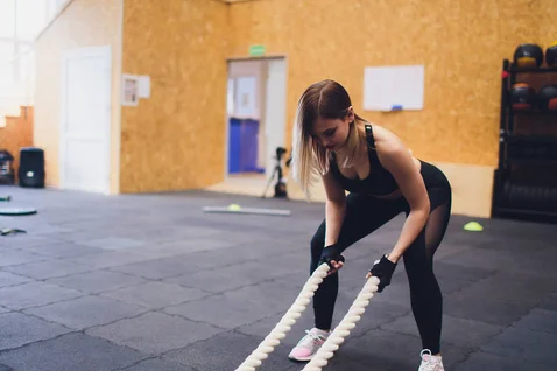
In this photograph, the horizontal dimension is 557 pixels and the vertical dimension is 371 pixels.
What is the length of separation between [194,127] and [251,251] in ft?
16.6

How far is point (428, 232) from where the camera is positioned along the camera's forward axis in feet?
7.14

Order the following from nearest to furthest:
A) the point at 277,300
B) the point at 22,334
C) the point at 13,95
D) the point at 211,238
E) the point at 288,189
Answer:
the point at 22,334, the point at 277,300, the point at 211,238, the point at 288,189, the point at 13,95

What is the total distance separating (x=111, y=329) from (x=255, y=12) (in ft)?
24.8

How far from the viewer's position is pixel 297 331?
111 inches

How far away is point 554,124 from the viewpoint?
288 inches

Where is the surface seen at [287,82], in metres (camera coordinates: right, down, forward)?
(0.13, -1.53, 9.20)

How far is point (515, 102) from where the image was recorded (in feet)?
22.7

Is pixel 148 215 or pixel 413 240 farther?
pixel 148 215

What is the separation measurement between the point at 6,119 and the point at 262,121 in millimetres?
5048

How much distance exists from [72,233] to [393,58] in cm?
497

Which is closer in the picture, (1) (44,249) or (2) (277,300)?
(2) (277,300)

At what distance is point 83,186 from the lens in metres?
8.88

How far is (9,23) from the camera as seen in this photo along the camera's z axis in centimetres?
1096

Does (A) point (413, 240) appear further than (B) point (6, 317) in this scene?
No

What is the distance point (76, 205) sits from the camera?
713 cm

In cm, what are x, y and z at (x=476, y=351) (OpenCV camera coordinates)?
(83, 70, 264)

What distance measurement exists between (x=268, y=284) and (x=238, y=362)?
1.31 meters

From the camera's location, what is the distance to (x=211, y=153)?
981 cm

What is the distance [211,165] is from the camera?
9829 millimetres

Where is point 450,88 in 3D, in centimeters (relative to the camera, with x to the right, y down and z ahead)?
(217, -123, 793)

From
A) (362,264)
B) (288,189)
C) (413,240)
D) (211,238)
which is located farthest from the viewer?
(288,189)

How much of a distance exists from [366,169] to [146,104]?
278 inches
